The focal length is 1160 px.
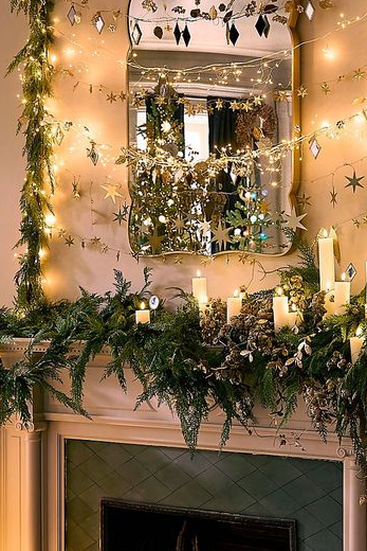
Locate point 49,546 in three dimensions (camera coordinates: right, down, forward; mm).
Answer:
(-493, 992, 4241)

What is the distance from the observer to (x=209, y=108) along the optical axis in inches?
156

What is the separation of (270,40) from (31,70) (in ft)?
3.34

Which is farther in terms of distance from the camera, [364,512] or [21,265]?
[21,265]

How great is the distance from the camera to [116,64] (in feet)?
13.9

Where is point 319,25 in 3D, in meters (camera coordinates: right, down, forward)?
(0.44, -0.80, 3.75)

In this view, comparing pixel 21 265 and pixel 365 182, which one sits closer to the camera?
pixel 365 182

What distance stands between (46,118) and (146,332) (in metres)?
1.07

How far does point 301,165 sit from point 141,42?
0.78 meters

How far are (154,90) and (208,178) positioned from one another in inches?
15.4

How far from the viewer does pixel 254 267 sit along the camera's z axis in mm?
3886

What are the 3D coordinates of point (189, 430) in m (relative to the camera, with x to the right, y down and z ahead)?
(0.02, 0.49, 3.64)

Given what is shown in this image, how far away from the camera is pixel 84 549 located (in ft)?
13.8

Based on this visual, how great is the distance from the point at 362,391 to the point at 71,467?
1.39 metres

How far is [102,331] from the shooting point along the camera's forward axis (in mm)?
3869

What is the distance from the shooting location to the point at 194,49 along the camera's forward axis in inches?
157

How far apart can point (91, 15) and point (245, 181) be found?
946 mm

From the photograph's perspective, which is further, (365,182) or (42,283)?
(42,283)

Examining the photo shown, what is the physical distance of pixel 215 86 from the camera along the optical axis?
3.95 meters

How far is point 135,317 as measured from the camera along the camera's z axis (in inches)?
154

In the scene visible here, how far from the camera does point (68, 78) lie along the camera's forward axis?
4.36 m
